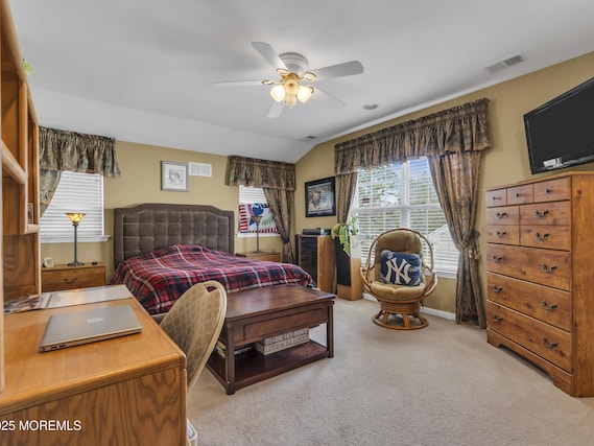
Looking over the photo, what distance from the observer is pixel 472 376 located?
229 centimetres

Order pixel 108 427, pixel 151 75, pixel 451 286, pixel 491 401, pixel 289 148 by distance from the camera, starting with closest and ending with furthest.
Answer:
pixel 108 427 → pixel 491 401 → pixel 151 75 → pixel 451 286 → pixel 289 148

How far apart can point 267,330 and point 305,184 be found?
3914 mm

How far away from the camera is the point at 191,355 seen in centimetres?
121

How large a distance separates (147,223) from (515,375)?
15.5 ft

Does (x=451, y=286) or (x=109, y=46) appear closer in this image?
(x=109, y=46)

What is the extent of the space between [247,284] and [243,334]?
0.96 meters

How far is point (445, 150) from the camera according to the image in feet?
11.7

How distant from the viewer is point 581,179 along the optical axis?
78.5 inches

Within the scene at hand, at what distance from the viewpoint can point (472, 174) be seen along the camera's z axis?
3376mm

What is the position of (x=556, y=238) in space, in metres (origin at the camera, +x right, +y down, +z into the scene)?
(1.87, 0.11, 2.13)

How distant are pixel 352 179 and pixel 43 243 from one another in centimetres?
434

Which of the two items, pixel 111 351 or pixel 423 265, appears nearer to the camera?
pixel 111 351

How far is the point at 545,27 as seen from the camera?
226 cm

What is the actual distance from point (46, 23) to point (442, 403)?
151 inches

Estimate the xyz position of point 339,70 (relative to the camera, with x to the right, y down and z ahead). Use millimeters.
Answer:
(349, -1229, 2466)

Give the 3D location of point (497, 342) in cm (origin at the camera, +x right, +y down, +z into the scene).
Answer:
(186, 110, 276)

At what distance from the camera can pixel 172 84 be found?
131 inches

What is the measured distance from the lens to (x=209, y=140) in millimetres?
5048

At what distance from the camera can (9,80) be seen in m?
1.23

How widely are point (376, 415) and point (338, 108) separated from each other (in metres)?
3.34

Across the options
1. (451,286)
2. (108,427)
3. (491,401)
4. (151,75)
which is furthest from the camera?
(451,286)

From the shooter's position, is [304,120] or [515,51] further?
[304,120]
